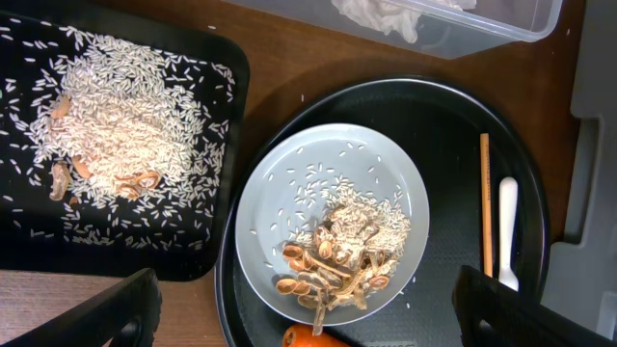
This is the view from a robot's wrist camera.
Estimate how far the shallow black tray at pixel <29, 222> sits to the left or right of the gripper tips. Report lengths in centimeters.

21.6 to the left

What's the range from the camera to the shallow black tray at pixel <29, 222>, in centimeters?

24.0

